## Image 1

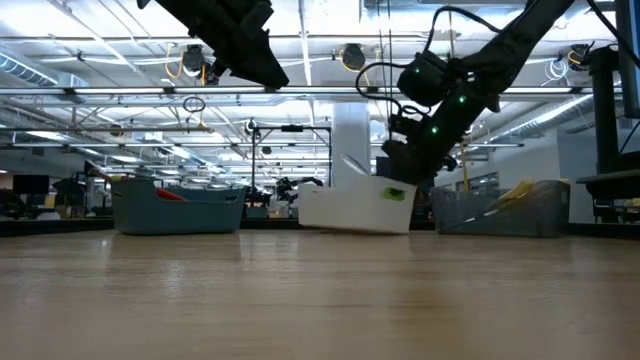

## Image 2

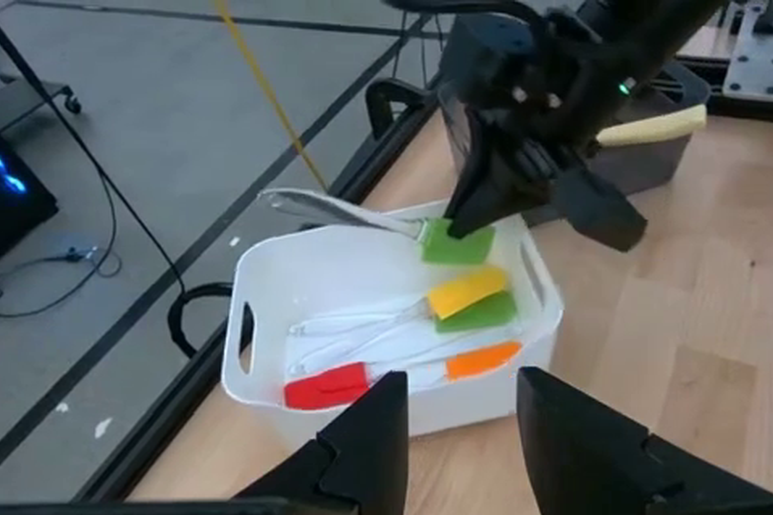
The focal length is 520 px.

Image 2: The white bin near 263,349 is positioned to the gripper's left.
